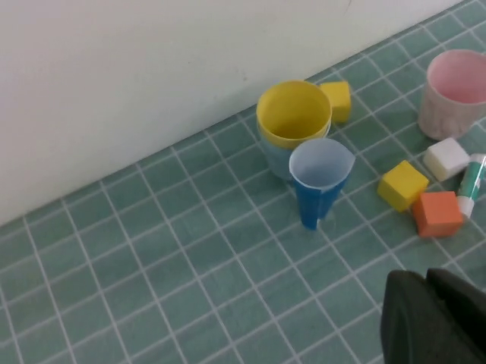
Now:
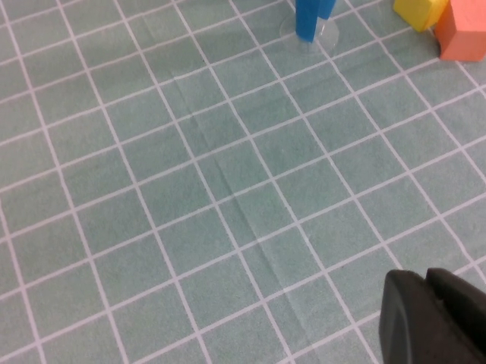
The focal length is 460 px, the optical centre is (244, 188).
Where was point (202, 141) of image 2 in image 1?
[237, 326]
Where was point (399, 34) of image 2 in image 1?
[383, 215]
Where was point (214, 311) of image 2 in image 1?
out of view
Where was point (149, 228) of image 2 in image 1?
out of view
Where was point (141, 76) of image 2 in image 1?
[185, 271]
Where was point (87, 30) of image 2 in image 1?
[139, 233]
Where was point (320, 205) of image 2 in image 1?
out of view
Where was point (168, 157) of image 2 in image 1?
[212, 344]
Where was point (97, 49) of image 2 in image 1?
[149, 249]
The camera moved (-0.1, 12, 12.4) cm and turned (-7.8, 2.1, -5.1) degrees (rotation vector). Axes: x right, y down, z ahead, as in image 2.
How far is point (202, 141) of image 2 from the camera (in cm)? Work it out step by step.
In image 1: (237, 326)
Lens distortion: small
Corrected for the turn = (237, 326) rotated by (7.8, -2.1, 5.1) degrees = (211, 258)
Parallax in y = 258 - 141 = 117 px
Pixels from centre = 258 - 188 = 70 px
Depth = (focal length × move down - pixels from centre × move ahead) / parallax = (460 × 12 - 70 × 12.4) / 117 = (5520 - 868) / 117 = 4652 / 117 = 39.8 cm
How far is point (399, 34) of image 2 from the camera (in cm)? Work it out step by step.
In image 1: (383, 215)
Lens distortion: small
Corrected for the turn = (383, 215) rotated by (7.8, -2.1, 5.1) degrees = (365, 164)
Parallax in y = 164 - 34 = 130 px
Pixels from centre = 164 - 188 = -24 px
Depth = (focal length × move down - pixels from centre × move ahead) / parallax = (460 × 12 - (-24) × 12.4) / 130 = (5520 - (-297.6)) / 130 = 5817.6 / 130 = 44.8 cm
